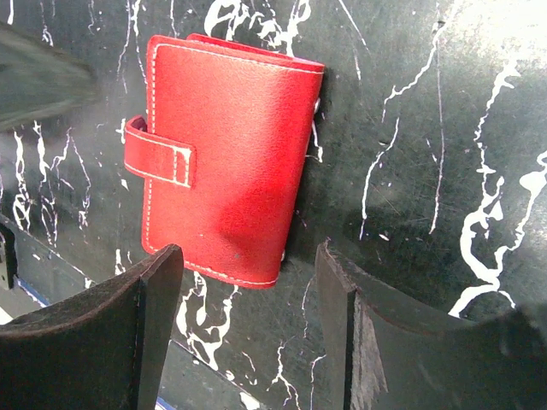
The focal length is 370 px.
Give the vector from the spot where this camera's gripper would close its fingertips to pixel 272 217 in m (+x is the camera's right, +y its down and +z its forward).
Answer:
(0.010, -0.014, 0.015)

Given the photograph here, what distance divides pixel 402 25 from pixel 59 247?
0.303m

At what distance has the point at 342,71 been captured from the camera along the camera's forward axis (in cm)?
15.3

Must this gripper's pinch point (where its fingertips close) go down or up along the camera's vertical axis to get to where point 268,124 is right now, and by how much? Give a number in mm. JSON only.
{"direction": "up", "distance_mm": 51}

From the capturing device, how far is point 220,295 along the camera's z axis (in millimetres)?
221

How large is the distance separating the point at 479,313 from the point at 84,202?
0.258 m

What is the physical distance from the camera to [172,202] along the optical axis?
0.575 ft

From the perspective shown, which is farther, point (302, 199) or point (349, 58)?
point (302, 199)

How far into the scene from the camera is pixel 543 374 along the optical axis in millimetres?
35

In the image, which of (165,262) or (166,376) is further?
(166,376)

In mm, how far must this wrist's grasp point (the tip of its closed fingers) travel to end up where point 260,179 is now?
31

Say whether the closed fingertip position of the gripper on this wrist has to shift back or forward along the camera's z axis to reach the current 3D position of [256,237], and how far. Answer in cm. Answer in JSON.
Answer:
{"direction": "forward", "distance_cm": 1.8}

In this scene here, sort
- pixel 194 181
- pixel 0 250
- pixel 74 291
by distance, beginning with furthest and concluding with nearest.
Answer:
1. pixel 0 250
2. pixel 74 291
3. pixel 194 181

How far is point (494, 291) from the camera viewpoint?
144mm

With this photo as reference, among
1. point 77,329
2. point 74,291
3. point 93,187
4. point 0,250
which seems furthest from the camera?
point 0,250

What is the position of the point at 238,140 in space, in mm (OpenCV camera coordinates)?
(-14, -27, 153)

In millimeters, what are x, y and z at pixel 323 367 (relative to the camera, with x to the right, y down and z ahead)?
(26, 86, 195)

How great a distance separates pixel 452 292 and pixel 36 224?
32.7 cm

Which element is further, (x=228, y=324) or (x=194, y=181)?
(x=228, y=324)

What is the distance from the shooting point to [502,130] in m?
0.130

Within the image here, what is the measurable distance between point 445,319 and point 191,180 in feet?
0.403

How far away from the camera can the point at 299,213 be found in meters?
0.180

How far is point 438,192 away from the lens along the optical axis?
14.6 centimetres

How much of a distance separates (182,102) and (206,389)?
19.8 cm

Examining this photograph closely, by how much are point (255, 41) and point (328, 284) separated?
0.377ft

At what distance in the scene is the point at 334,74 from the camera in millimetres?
155

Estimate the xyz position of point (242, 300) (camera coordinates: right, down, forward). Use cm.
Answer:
(-1.8, 5.5, 21.3)
